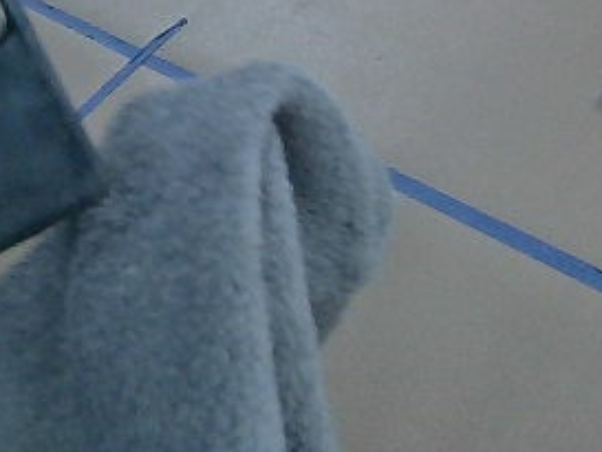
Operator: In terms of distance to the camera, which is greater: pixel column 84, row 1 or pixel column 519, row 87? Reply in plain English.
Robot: Measured from the camera, the farther of pixel column 84, row 1 and pixel column 519, row 87 is pixel column 84, row 1.
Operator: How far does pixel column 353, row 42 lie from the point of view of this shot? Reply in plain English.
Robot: From the lens, pixel column 353, row 42 is about 581 millimetres away.
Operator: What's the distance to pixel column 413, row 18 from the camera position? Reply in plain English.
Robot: From the lens, pixel column 413, row 18 is about 583 millimetres away.
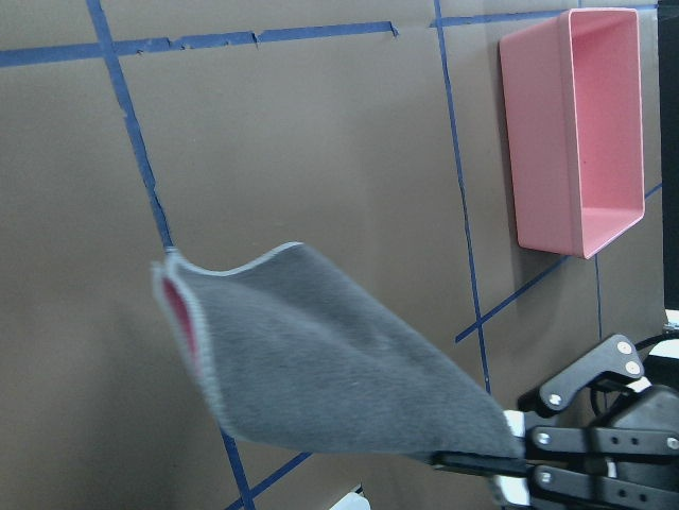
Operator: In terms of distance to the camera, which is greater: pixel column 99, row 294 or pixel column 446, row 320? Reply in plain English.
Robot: Measured from the camera, the farther of pixel column 99, row 294 and pixel column 446, row 320 is pixel column 446, row 320.
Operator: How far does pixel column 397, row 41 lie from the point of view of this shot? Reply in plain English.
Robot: From the lens, pixel column 397, row 41 is about 544 millimetres away.
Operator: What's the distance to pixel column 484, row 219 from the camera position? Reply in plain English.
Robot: From the lens, pixel column 484, row 219 is about 686 millimetres away.
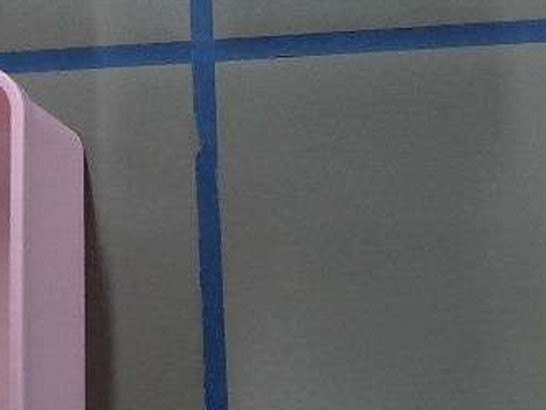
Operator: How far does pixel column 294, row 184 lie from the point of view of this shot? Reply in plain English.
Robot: From the lens, pixel column 294, row 184 is about 338 millimetres away.
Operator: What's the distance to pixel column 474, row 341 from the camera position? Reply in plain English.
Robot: From the lens, pixel column 474, row 341 is about 337 millimetres away.
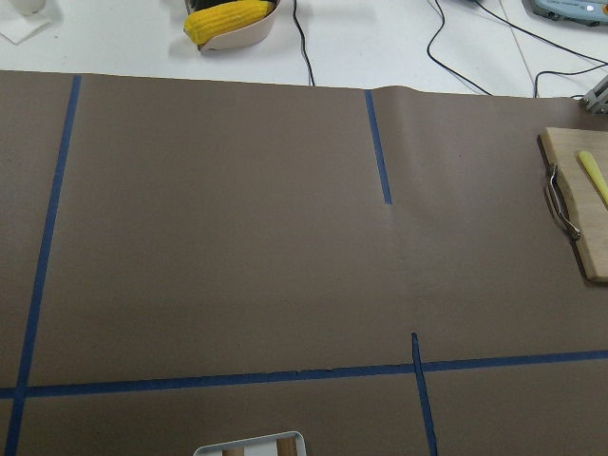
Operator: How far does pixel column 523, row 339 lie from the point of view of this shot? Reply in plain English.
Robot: From the lens, pixel column 523, row 339 is about 522 millimetres away.
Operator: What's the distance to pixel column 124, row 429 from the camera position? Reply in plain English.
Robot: From the lens, pixel column 124, row 429 is about 417 millimetres away.
